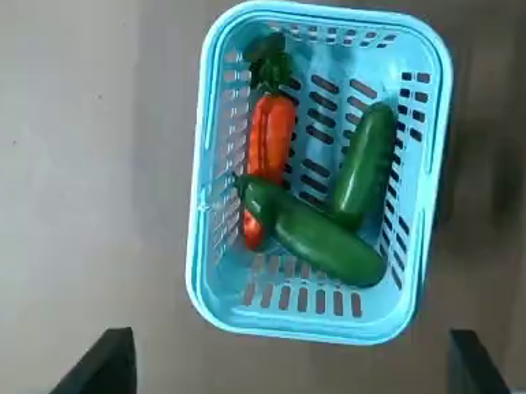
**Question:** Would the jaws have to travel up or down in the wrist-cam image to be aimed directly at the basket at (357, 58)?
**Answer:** Up

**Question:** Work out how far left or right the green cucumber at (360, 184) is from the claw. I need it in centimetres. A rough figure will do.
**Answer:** Right 4 centimeters

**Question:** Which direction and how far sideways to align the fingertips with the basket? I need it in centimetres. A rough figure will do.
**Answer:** Right 4 centimeters

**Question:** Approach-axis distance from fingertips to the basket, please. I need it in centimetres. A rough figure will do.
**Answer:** 42 centimeters

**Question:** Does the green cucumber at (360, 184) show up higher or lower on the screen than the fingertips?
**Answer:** Higher

